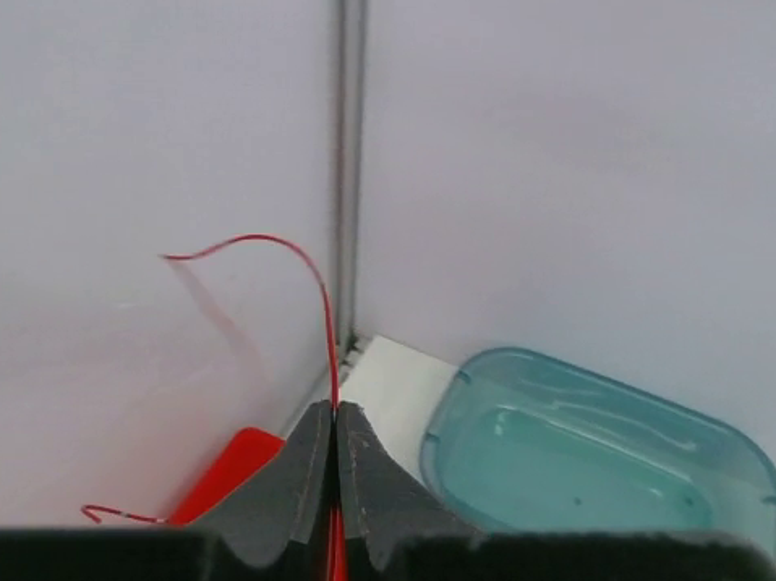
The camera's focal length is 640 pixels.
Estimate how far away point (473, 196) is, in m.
0.68
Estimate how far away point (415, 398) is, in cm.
84.0
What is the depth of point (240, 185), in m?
0.57
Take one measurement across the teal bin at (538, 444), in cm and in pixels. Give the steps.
True size ≈ 37.7 cm
Edge pixels: (426, 431), (771, 463)
Apparent size = √((771 − 426)² + (463 − 431)²) = 346 px
